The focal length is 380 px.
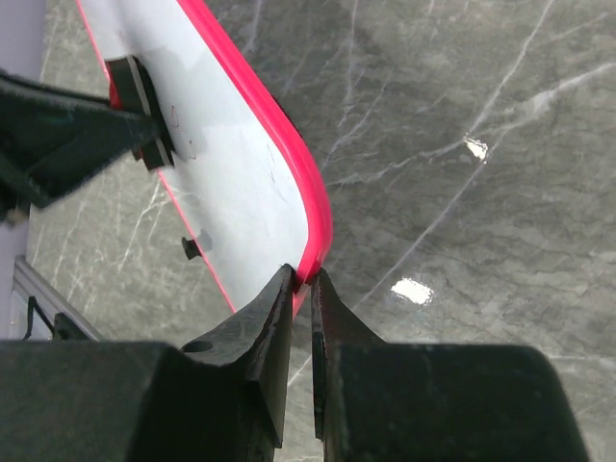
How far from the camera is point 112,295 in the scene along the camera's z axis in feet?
1.793

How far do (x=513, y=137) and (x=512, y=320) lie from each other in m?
0.125

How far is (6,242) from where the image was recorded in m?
0.707

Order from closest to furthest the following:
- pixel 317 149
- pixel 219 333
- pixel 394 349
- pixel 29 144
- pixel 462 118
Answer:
pixel 394 349, pixel 219 333, pixel 29 144, pixel 462 118, pixel 317 149

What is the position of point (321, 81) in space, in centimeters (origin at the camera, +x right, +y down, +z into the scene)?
(0.5, -12.9, 32.8)

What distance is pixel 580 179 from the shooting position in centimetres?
23.1

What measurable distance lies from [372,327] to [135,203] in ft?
1.173

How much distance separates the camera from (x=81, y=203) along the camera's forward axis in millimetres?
579

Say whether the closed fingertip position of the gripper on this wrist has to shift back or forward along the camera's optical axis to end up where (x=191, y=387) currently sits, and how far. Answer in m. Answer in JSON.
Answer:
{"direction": "back", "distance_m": 0.109}

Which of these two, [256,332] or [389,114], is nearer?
[256,332]

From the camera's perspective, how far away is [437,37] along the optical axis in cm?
27.3

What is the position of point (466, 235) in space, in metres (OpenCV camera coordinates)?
(0.108, 0.004, 0.271)

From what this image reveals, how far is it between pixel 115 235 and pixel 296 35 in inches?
14.79

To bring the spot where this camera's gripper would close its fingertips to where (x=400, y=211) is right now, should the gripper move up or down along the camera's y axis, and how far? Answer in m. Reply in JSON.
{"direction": "up", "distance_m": 0.033}

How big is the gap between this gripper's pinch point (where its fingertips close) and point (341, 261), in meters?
0.183

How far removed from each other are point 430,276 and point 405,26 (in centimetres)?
19.1

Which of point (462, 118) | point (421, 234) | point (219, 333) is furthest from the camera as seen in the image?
point (421, 234)

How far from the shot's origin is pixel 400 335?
0.996 feet

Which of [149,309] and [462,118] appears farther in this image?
[149,309]

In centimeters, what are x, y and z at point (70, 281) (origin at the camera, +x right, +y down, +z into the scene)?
(-40.4, 8.6, 61.7)

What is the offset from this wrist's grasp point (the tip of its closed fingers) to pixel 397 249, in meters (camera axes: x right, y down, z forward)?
(0.070, -0.002, 0.151)

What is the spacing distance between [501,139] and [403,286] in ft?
0.421

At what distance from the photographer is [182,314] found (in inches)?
17.98

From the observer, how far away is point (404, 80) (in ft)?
0.946

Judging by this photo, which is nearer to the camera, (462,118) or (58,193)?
(58,193)

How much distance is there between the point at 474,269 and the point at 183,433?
0.263m

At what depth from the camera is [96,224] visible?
556 mm
